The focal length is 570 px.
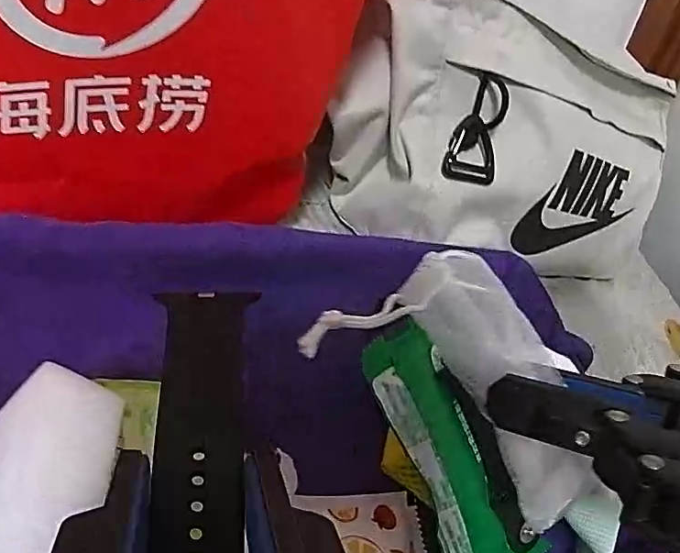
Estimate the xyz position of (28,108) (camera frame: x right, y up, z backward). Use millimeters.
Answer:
(-118, 69, -190)

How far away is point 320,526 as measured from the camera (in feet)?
0.306

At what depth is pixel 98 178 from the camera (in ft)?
0.752

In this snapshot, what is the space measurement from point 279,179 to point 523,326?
14.7 centimetres

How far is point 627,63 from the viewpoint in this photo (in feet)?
1.203

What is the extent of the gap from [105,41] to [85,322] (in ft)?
0.400

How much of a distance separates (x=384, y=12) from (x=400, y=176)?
9.3 cm

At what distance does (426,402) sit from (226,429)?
0.108 metres

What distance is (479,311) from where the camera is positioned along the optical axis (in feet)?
0.618

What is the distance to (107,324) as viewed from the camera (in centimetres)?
23.3

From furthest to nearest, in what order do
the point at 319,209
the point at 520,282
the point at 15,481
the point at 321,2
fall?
the point at 319,209, the point at 520,282, the point at 321,2, the point at 15,481

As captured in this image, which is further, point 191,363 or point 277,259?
point 277,259

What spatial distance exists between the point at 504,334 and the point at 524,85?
0.186m

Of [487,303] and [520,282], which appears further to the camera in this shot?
[520,282]

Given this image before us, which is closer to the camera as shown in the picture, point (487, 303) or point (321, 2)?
point (487, 303)

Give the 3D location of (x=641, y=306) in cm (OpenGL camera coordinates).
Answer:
(27.5, -2.0, -45.6)

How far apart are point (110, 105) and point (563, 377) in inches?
7.83

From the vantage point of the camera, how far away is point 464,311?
187mm

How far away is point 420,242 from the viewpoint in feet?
1.029

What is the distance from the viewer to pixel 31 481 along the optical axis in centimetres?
12.4

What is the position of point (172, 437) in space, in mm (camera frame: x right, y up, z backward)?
(-37, -37, -120)

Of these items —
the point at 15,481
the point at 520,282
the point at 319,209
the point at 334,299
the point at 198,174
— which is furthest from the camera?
the point at 319,209

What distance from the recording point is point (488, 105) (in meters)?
0.309
